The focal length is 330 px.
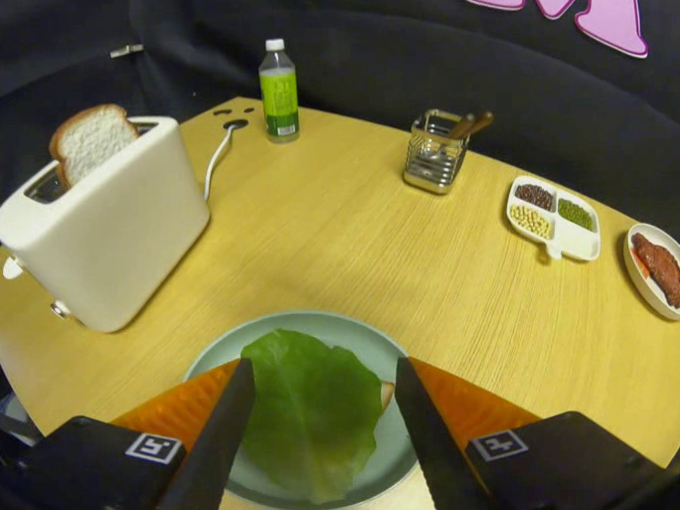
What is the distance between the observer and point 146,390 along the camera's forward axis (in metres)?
0.253

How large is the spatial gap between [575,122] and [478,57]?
0.220m

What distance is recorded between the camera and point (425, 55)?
47.8 centimetres

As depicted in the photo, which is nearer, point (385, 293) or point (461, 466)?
point (461, 466)

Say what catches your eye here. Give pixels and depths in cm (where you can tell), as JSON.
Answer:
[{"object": "lettuce leaf", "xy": [313, 414]}, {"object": "bottle", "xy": [277, 89], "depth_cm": 47.8}, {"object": "toaster", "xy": [102, 227], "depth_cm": 23.2}, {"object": "plate", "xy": [321, 328], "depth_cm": 29.0}, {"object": "bread slice", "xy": [92, 141], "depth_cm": 22.9}]

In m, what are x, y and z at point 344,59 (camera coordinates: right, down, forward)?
(0.013, -0.459, 0.555)

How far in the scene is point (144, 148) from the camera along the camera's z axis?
9.82 inches

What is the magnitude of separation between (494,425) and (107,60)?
3.816ft

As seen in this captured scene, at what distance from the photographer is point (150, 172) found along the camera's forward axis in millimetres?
266

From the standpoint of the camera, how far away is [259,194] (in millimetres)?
463

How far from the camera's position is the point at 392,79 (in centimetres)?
54.8

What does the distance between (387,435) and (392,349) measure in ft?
0.284

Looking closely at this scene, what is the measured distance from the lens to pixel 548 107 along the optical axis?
436 mm

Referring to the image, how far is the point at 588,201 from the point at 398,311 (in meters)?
0.439

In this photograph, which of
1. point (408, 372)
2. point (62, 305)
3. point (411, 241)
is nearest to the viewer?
point (408, 372)

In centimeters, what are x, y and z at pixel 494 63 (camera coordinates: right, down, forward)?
(27.5, -37.8, 42.6)

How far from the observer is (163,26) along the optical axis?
0.610 m

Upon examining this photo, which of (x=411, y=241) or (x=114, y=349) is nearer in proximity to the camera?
(x=114, y=349)
